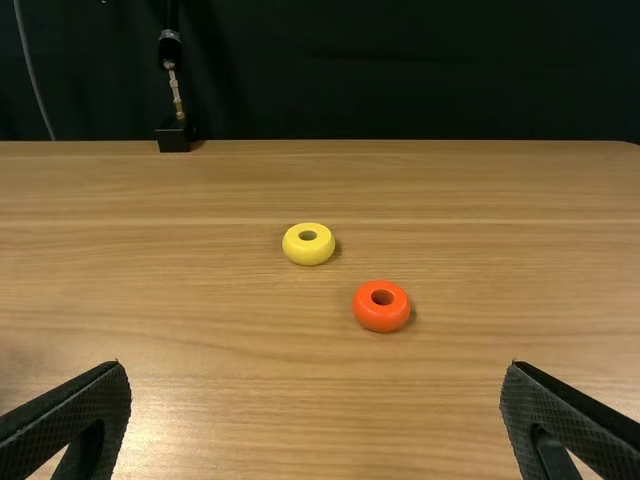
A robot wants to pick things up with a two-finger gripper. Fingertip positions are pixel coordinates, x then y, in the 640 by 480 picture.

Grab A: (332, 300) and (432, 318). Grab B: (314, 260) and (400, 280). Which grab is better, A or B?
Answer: A

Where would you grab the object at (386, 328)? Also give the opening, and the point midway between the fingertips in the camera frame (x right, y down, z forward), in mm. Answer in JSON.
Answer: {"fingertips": [[340, 307], [422, 319]], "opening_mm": 63, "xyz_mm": [52, 55, 301]}

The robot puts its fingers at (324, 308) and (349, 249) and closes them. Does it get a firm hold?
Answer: No

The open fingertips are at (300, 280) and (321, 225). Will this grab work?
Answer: Yes

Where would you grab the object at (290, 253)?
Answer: [[273, 251], [344, 249]]

